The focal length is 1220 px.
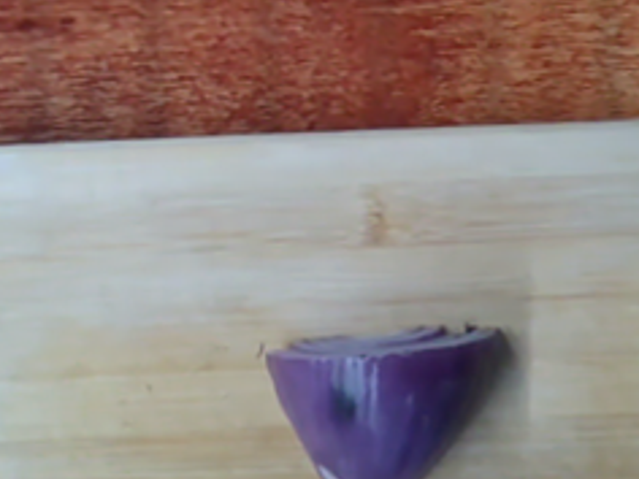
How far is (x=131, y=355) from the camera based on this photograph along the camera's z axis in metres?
0.414

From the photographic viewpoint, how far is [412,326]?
0.409m

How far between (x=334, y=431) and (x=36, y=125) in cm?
15.0

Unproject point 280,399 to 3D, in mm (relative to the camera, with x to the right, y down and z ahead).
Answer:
(-13, 53, 411)

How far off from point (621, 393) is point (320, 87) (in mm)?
146

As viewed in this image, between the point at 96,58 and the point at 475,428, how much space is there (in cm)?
18.2

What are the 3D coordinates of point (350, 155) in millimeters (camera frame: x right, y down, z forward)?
(10, -28, 408)

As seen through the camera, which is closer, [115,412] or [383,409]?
[383,409]

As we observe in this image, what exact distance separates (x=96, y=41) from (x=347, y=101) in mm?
90

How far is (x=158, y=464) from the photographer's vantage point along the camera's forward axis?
41.5cm

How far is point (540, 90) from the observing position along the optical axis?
0.421 meters

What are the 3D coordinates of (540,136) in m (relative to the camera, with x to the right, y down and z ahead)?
(0.074, -0.034, 0.406)

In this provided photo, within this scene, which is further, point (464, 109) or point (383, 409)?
point (464, 109)

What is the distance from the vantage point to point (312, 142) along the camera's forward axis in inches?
16.10

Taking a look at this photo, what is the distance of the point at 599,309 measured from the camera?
40.5cm

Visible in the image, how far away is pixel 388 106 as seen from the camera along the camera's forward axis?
0.424 metres

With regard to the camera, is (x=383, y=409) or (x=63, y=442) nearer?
(x=383, y=409)

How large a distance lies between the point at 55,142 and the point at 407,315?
5.40 inches

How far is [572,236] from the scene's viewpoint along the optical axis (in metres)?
0.405

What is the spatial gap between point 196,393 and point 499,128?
0.443ft

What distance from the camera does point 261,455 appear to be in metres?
0.413
